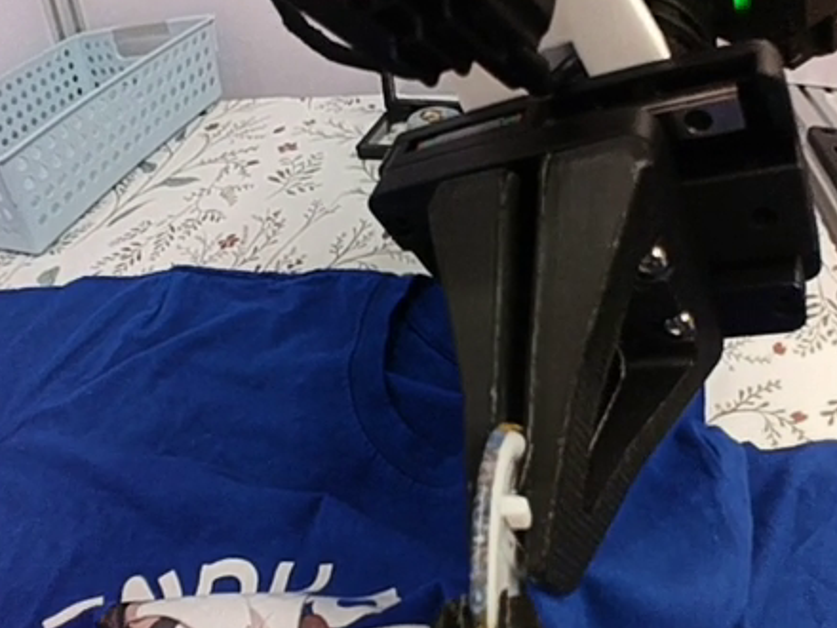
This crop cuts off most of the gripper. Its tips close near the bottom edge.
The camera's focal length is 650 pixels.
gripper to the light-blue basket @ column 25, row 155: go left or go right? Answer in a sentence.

To bring the tool in line with the light-blue basket @ column 25, row 155, nudge it left.

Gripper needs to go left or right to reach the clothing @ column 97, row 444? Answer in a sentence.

In the photo, the clothing @ column 97, row 444 is found to the left of the gripper.

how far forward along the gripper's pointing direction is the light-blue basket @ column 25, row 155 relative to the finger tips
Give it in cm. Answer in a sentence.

The forward distance from the fingertips along the approach axis to the light-blue basket @ column 25, row 155 is 29.5 cm.

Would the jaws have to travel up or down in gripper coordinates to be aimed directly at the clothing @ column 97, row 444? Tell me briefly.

Go down.

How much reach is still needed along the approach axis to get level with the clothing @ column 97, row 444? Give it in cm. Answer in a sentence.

The axial distance from the jaws to the clothing @ column 97, row 444 is 14.1 cm.

